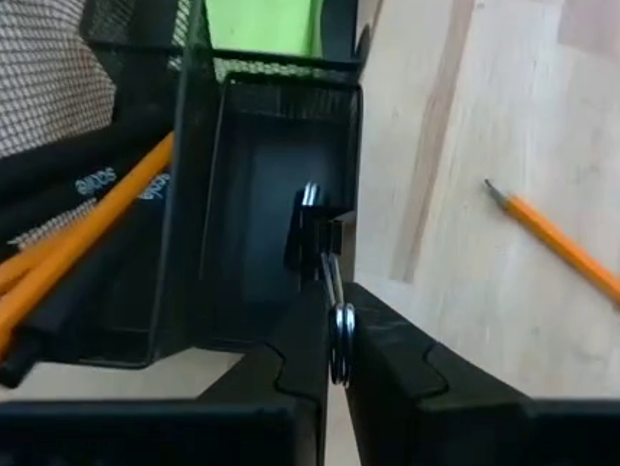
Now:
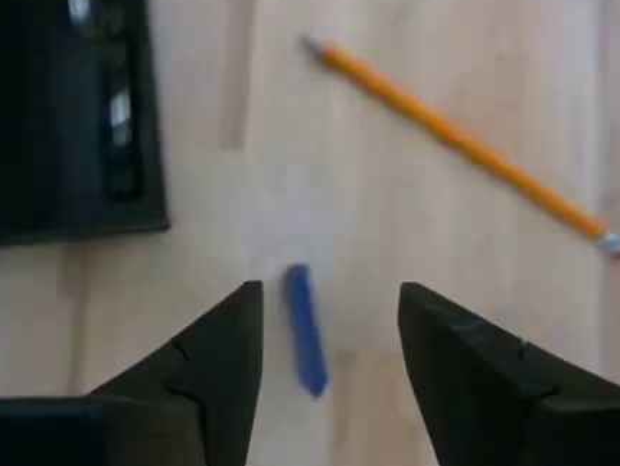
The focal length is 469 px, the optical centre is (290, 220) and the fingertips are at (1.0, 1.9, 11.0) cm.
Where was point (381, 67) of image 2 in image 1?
[562, 227]
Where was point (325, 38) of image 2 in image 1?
[506, 187]
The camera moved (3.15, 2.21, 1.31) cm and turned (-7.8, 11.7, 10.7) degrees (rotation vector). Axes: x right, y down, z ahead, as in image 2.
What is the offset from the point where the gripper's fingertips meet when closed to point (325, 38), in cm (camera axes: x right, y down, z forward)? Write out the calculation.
In image 1: (506, 187)
Lens distortion: small
Without the rotation = (506, 187) rotated by (7.8, -11.7, -10.7) degrees = (388, 97)
Disparity in x = 388 - 325 = 63 px
Pixels from centre = 388 - 290 = 98 px
Depth = (focal length × move right - pixels from centre × move ahead) / disparity = (469 × 3.15 - 98 × 1.31) / 63 = (1477.35 - 128.38) / 63 = 1348.97 / 63 = 21.4 cm
Right of the camera = (x - centre x) × depth / focal length = (325 - 290) × 21.4 / 469 = 1.6 cm
Down from the camera = (y - centre y) × depth / focal length = (38 - 220) × 21.4 / 469 = -8.3 cm
From the fingertips = (right, down, depth) - fingertips = (1.6, -8.3, 21.4) - (1.0, 1.9, 11.0) = (0.6, -10.2, 10.4) cm
Between the fingers? no
